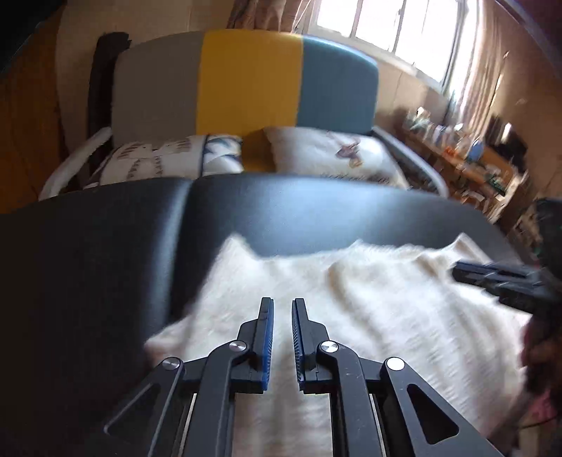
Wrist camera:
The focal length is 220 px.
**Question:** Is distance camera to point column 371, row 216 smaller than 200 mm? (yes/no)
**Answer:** No.

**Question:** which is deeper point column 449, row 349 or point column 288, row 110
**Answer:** Point column 288, row 110 is farther.

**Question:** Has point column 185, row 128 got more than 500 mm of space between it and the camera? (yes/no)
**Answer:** Yes.

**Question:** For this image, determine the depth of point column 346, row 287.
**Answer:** About 192 mm from the camera.

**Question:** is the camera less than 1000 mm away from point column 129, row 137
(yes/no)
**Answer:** Yes.

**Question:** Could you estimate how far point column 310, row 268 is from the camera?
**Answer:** That's 208 mm.

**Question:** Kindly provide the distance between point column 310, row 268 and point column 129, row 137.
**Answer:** Roughly 856 mm.

